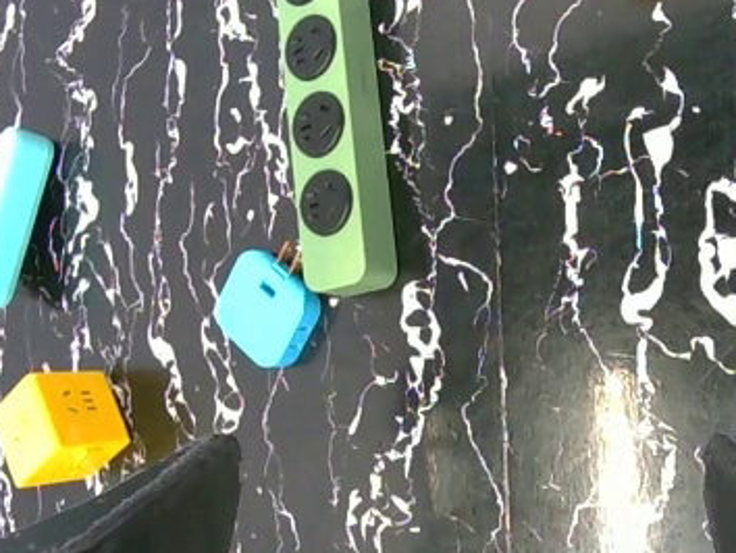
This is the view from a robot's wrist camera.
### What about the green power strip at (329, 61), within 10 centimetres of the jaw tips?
no

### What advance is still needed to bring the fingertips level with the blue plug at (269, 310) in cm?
25.3 centimetres.

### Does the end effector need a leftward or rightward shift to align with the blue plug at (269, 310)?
Left for the blue plug at (269, 310).

